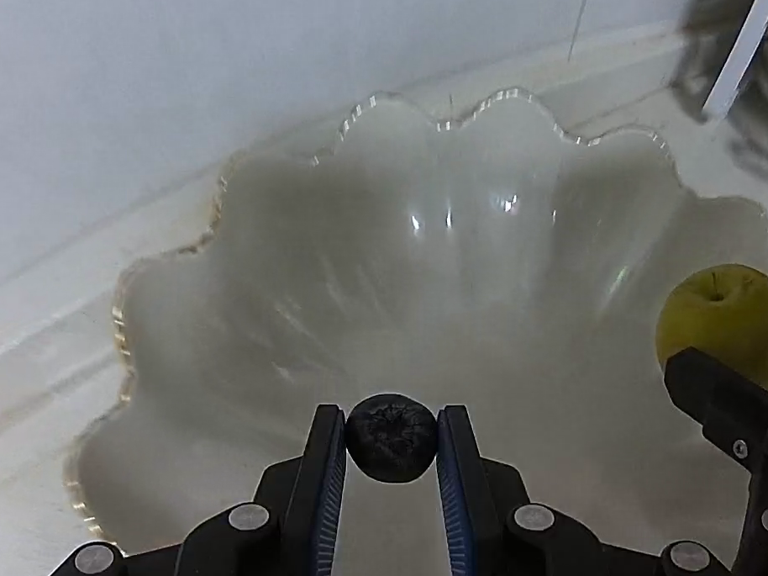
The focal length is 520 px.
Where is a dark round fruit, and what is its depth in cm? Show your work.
Pixel: (388, 429)
Opposite edges: (391, 393), (391, 482)
Size in pixels = 482 − 393 = 89 px
Actual size ≈ 2.2 cm
Distance from the camera = focal length × actual size / size in pixels = 520 × 2.2 / 89 = 12.9 cm
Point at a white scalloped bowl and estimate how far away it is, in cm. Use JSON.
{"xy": [491, 261], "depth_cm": 23.7}
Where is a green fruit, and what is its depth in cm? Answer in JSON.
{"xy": [729, 311], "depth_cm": 13.0}
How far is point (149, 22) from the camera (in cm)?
13.8
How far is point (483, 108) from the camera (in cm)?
22.0
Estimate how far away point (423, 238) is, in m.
0.230
